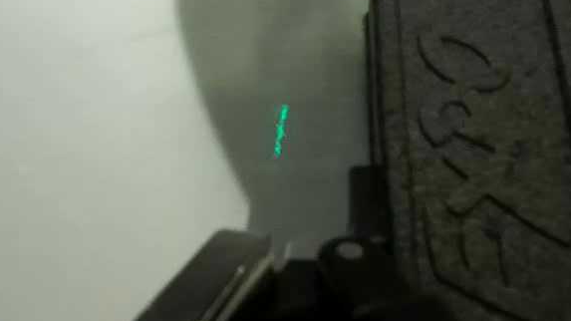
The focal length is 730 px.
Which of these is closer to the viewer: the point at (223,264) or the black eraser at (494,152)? point at (223,264)
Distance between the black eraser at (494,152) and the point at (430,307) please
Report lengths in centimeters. 6.4
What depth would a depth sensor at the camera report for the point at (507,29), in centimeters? 16.7
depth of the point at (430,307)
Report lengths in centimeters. 9.8
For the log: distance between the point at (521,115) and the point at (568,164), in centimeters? 1.5
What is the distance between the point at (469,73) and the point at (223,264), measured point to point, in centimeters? 7.7
